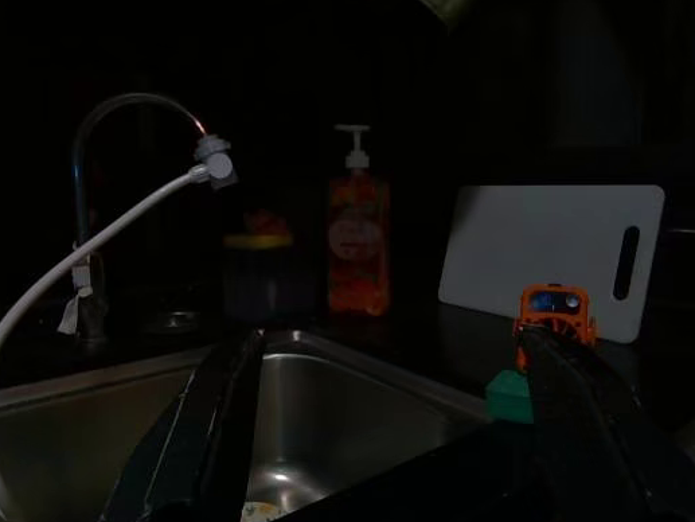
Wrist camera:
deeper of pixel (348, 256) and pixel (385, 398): Pixel (348, 256)
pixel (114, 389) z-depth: 632 mm
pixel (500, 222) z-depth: 816 mm
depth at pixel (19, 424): 575 mm
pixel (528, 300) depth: 502 mm
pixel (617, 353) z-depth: 623 mm
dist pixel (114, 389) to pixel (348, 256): 351 mm
